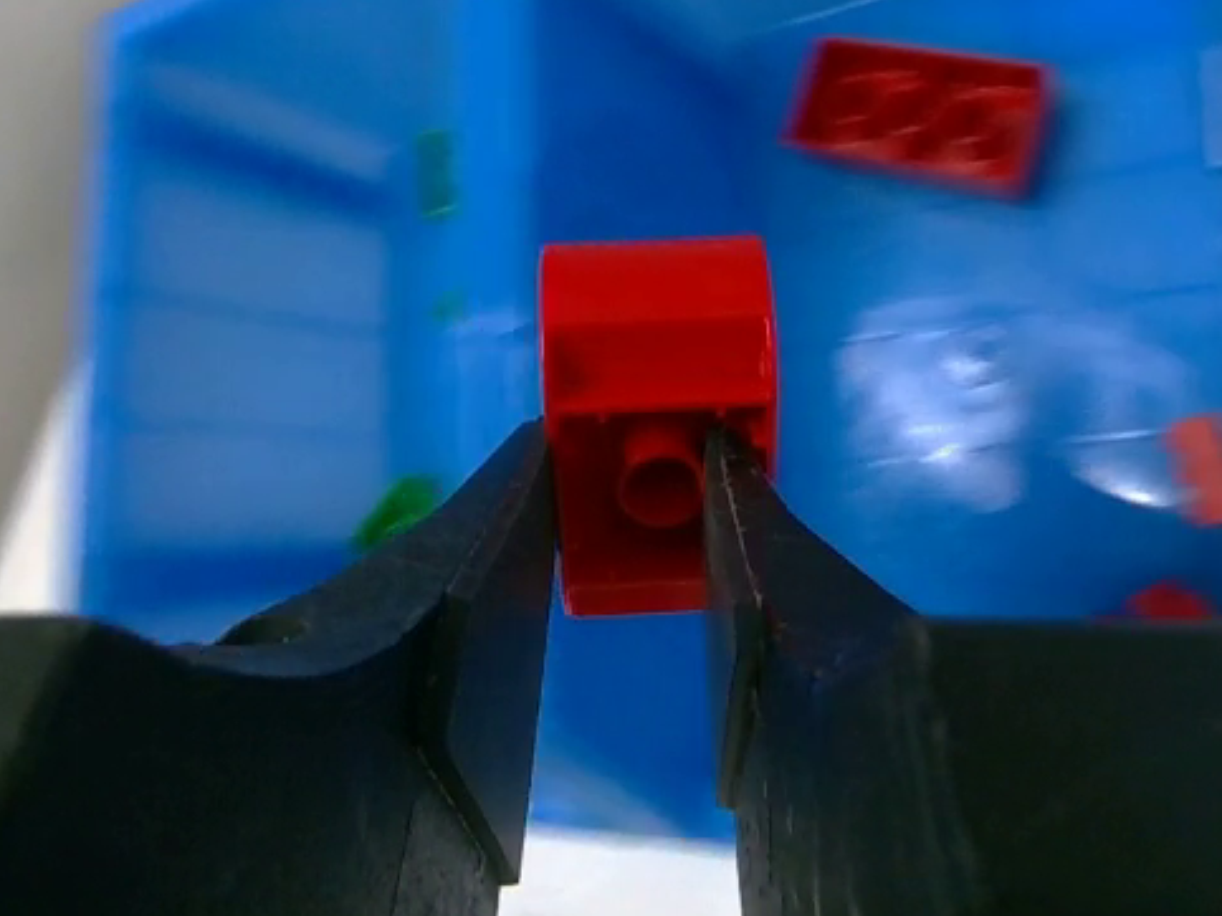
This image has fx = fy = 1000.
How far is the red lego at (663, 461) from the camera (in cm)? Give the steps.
Real size ≈ 5.3 cm
Opposite edges: (652, 243), (672, 610)
Size in the image = √((672 − 652)² + (610 − 243)²) = 368 px
Depth = focal length × real size / size in the image = 1000 × 5.3 / 368 = 14.4 cm
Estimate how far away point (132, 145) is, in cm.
29.7
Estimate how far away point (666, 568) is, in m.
0.14
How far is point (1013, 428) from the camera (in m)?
0.26
